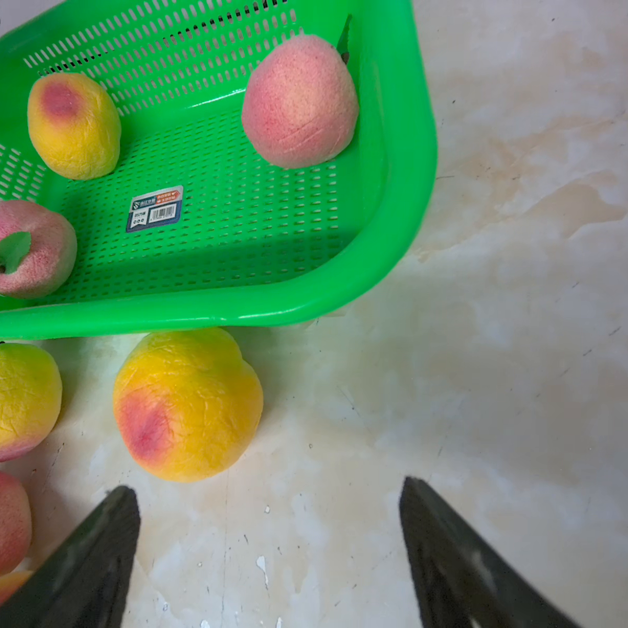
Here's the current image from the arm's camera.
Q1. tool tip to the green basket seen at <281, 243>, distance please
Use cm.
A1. 18.4cm.

